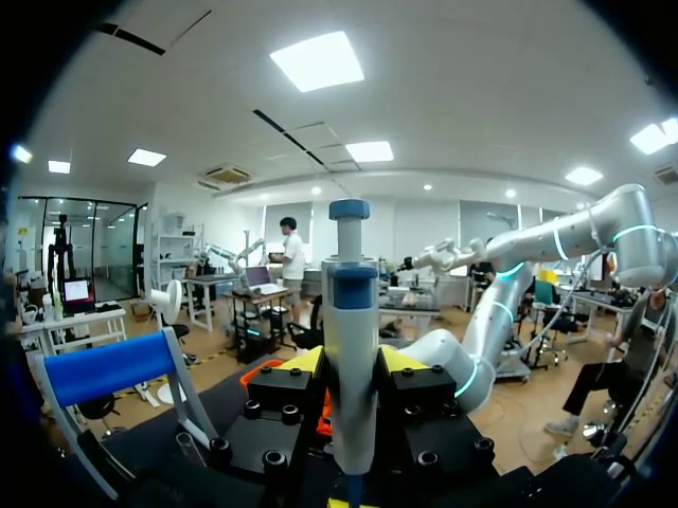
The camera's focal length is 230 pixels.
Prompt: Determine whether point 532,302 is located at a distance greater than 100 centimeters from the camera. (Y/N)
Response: Y

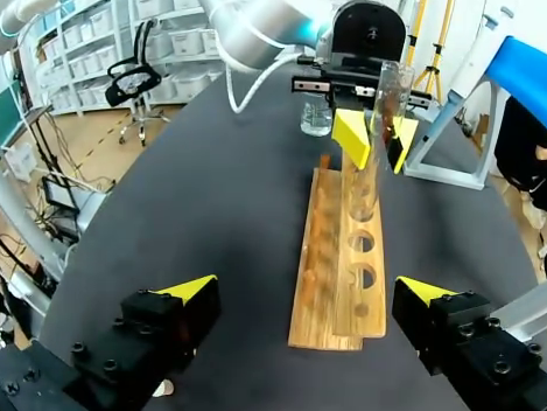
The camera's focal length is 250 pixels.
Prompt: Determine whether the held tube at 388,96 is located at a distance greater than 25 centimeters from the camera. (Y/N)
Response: N

